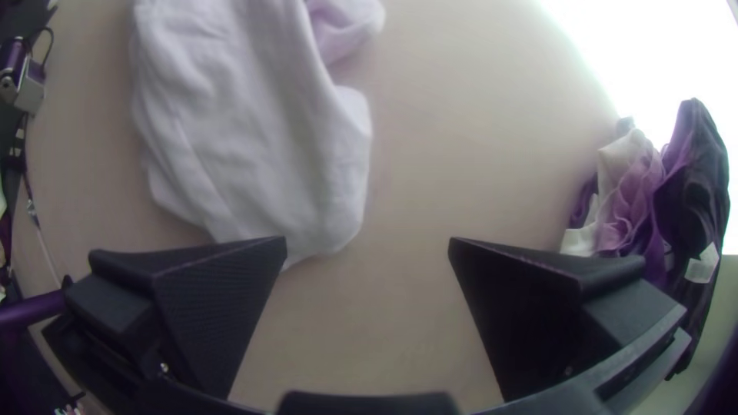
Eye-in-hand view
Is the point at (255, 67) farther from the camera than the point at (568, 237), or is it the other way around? It would be the point at (568, 237).
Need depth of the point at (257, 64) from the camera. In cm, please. Around 14.0 cm.
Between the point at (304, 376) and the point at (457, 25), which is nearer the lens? The closer one is the point at (304, 376).
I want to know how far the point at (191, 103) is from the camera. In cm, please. Maybe 13.3 cm.
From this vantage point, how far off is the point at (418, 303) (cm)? Maybe 19.7 cm.
